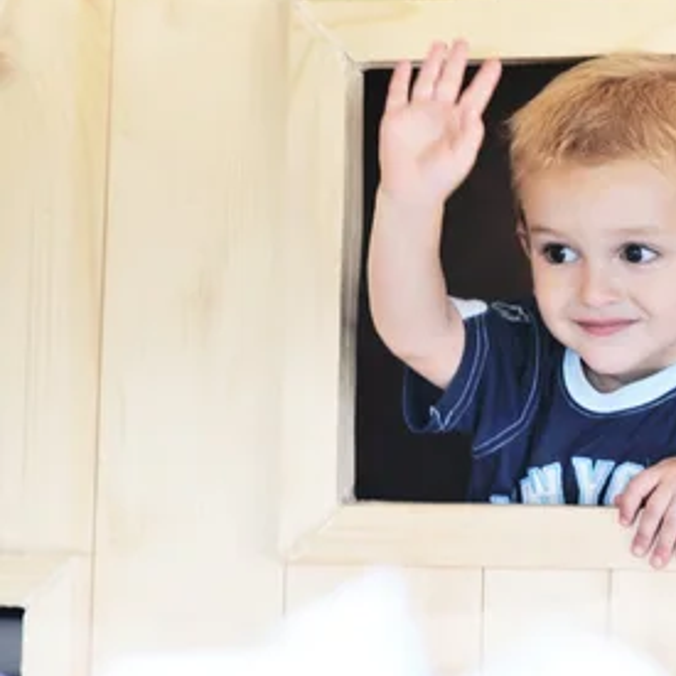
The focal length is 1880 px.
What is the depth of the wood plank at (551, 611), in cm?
131.2
